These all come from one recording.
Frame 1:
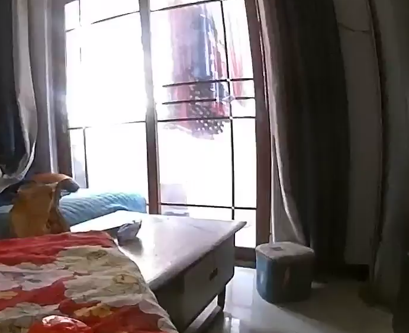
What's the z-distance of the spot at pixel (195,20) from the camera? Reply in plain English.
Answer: The spot at pixel (195,20) sits about 2.5 m away.
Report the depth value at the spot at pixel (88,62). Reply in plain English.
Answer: It's 2.8 m away.
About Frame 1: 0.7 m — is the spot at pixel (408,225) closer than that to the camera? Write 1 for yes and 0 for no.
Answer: 0
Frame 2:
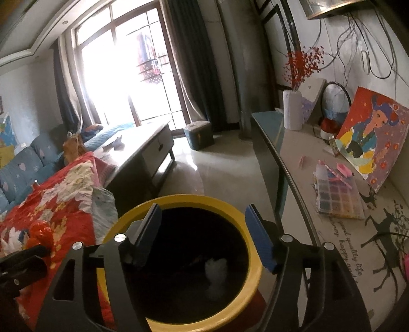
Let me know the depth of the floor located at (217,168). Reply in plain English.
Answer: It's roughly 1.3 m from the lens.
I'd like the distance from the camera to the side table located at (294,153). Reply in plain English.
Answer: Close to 0.5 m.
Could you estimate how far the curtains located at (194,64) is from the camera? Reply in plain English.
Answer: About 1.4 m.
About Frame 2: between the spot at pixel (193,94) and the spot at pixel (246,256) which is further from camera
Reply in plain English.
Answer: the spot at pixel (193,94)
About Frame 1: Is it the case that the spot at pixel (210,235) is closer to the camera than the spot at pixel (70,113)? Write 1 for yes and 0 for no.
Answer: 1
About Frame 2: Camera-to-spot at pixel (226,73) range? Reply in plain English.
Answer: 1.6 m, roughly.
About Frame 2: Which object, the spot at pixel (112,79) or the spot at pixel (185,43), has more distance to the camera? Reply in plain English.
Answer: That would be the spot at pixel (112,79).
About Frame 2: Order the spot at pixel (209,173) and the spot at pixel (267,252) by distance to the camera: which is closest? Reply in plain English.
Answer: That would be the spot at pixel (267,252).
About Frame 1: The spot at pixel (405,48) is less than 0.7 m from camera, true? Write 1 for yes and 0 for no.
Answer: 0
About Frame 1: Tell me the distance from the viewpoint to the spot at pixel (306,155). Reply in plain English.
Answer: Somewhere near 1.9 m.
